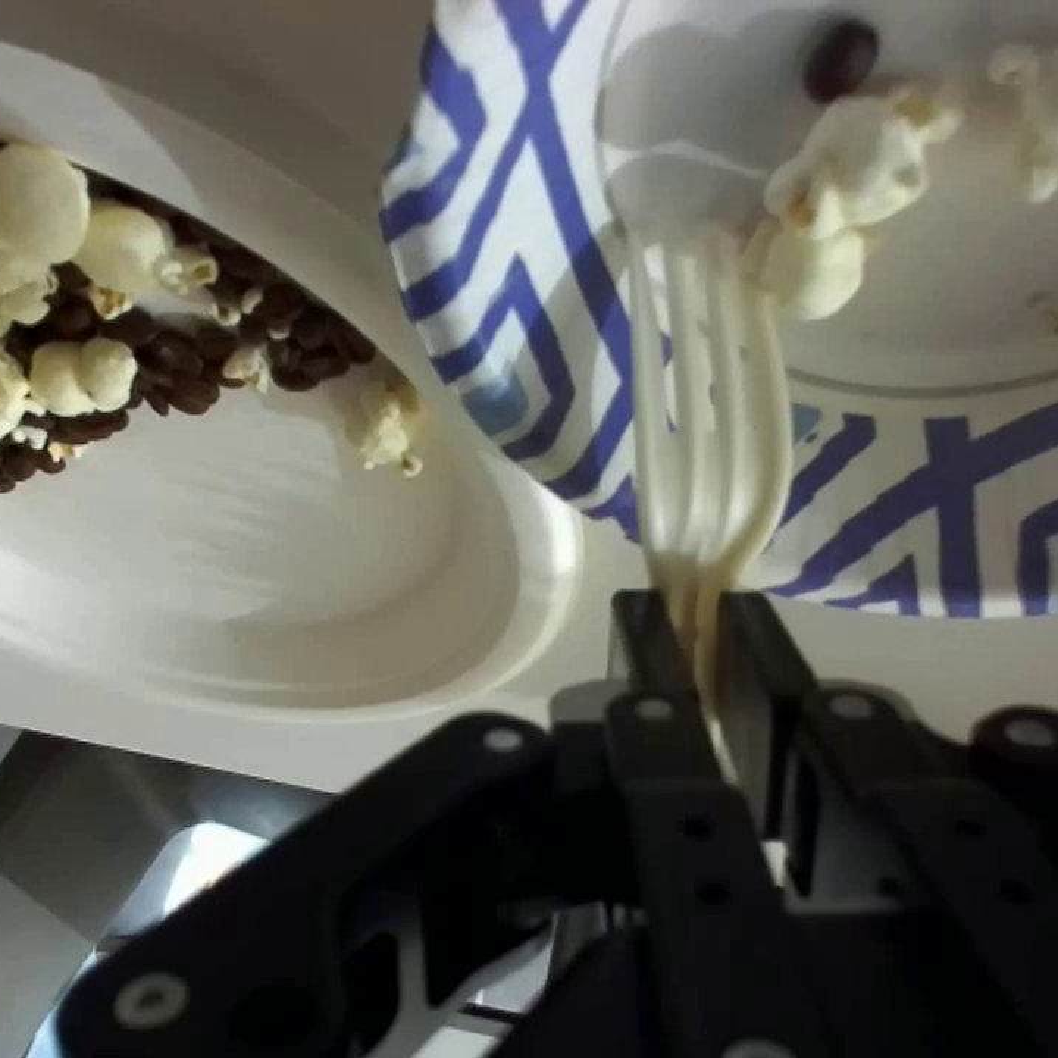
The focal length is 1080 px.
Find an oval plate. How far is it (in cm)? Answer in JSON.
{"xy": [185, 589], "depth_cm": 31.4}
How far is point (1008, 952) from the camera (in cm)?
8.0
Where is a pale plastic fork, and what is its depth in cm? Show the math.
Position in the image: (710, 426)
Opposite edges: (639, 497), (788, 488)
Size in the image = sqrt((788 - 639)^2 + (497 - 488)^2) = 149 px
Real size ≈ 2.3 cm
Depth = focal length * real size / size in the image = 1080 * 2.3 / 149 = 16.7 cm
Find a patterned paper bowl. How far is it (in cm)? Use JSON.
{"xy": [534, 296], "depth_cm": 16.3}
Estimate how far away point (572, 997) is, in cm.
8.7
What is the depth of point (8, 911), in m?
1.233
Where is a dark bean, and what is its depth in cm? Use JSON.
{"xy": [841, 59], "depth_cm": 14.6}
